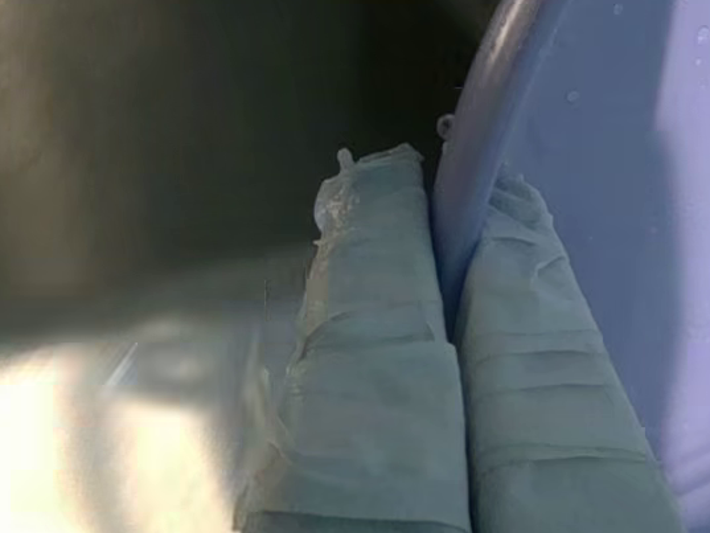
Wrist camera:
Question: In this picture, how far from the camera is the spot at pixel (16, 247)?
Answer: 9 in

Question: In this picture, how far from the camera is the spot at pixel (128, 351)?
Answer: 8 in

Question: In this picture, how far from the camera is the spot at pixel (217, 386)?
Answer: 8 in

